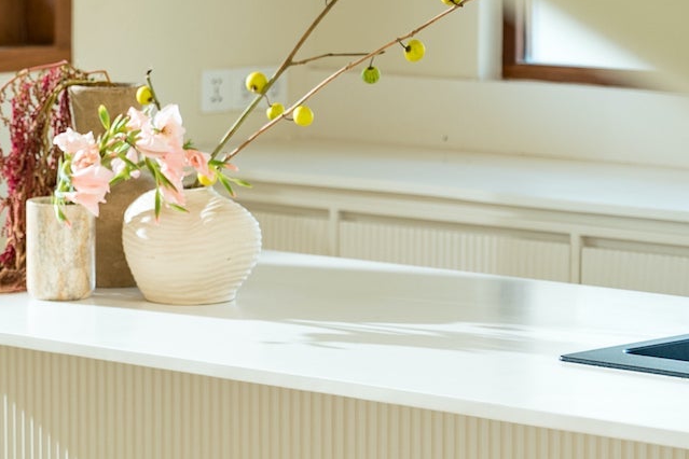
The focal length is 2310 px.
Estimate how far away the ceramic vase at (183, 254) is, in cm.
333.6
